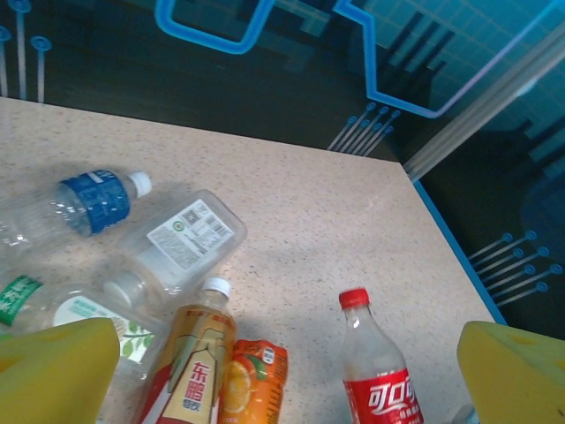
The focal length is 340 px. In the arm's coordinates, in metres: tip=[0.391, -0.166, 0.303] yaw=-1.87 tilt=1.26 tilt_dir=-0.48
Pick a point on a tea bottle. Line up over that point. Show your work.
Tea bottle: pixel (190, 370)
Where the gripper would land: below the image
Gap right in the image ≈ 0.033 m
Gap up in the image ≈ 0.057 m
Image right, in the arm's axes = (cos(yaw), sin(yaw)) = (cos(-1.87), sin(-1.87)) = (-0.295, -0.956)
Image up, in the arm's axes = (-sin(yaw), cos(yaw)) = (0.956, -0.295)
Move = gap right × image right + gap up × image up = 0.033 × (-0.295, -0.956) + 0.057 × (0.956, -0.295) = (0.045, -0.048) m
Target = tip + move = (0.391, -0.166) + (0.045, -0.048) = (0.436, -0.214) m
Distance to move = √(0.045² + (-0.048)²) = 0.066 m
Lined up before the move (within 0.02 m)? 0.066 ≥ 0.02, so no
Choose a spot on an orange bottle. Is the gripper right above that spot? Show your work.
Orange bottle: pixel (252, 384)
Where the gripper would land: below the image
Gap right in the image ≈ 0.094 m
Gap up in the image ≈ 0.056 m
Image right, in the arm's axes = (cos(yaw), sin(yaw)) = (cos(-1.87), sin(-1.87)) = (-0.295, -0.956)
Image up, in the arm's axes = (-sin(yaw), cos(yaw)) = (0.956, -0.295)
Move = gap right × image right + gap up × image up = 0.094 × (-0.295, -0.956) + 0.056 × (0.956, -0.295) = (0.026, -0.106) m
Target = tip + move = (0.391, -0.166) + (0.026, -0.106) = (0.417, -0.272) m
Distance to move = √(0.026² + (-0.106)²) = 0.109 m
Lined up (within 0.02 m)? 0.109 ≥ 0.02, so no
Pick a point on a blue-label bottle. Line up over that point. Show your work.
Blue-label bottle: pixel (94, 200)
Where the gripper would land: below the image
Gap right in the image ≈ -0.094 m
Gap up in the image ≈ 0.195 m
Image right, in the arm's axes = (cos(yaw), sin(yaw)) = (cos(-1.87), sin(-1.87)) = (-0.295, -0.956)
Image up, in the arm's axes = (-sin(yaw), cos(yaw)) = (0.956, -0.295)
Move = gap right × image right + gap up × image up = -0.094 × (-0.295, -0.956) + 0.195 × (0.956, -0.295) = (0.214, 0.032) m
Target = tip + move = (0.391, -0.166) + (0.214, 0.032) = (0.605, -0.134) m
Distance to move = √(0.214² + 0.032²) = 0.216 m
Lined up before the move (within 0.02 m)? 0.216 ≥ 0.02, so no
